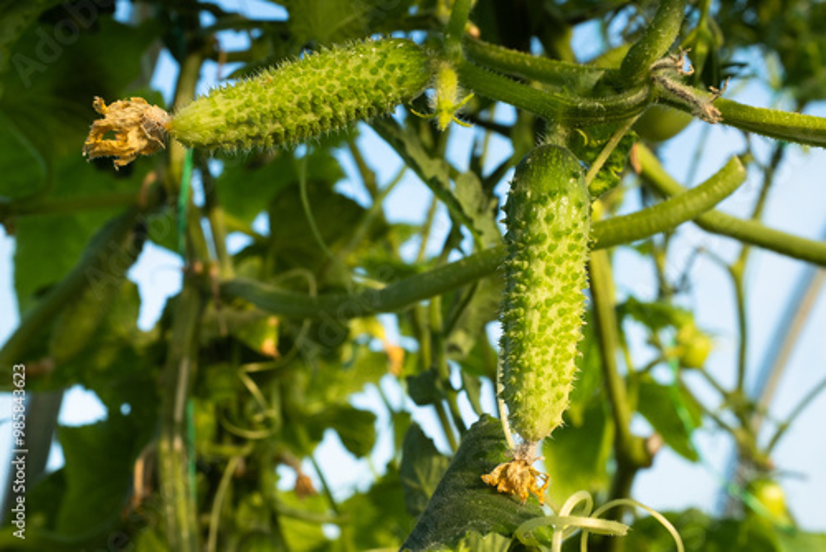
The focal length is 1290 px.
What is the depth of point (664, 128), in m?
0.501
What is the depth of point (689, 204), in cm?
43.2
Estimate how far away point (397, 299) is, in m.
0.468
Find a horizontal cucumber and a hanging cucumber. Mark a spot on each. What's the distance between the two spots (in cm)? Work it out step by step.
Horizontal cucumber: pixel (271, 104), depth: about 35.6 cm
Hanging cucumber: pixel (542, 304), depth: about 35.4 cm
Gap across the image: about 9.2 cm
Depth gap = 35.6 - 35.4 = 0.2 cm
Total distance = sqrt(gap across the image^2 + depth gap^2) = sqrt(9.2^2 + 0.2^2) = 9.2 cm
